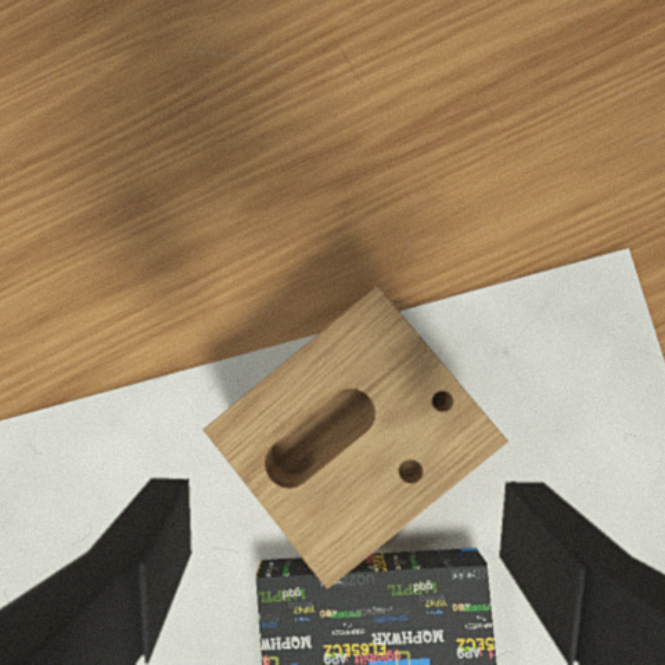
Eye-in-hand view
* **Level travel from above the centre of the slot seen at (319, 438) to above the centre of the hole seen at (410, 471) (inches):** 1.3 in
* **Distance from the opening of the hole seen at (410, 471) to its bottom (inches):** 0.3 in
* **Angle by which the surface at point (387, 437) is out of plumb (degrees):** 90 degrees
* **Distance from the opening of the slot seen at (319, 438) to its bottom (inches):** 0.8 in
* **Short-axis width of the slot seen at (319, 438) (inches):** 0.7 in
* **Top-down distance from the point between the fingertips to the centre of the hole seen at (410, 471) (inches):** 1.0 in
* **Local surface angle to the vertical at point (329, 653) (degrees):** 90 degrees
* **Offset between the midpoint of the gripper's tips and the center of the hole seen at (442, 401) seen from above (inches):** 1.7 in
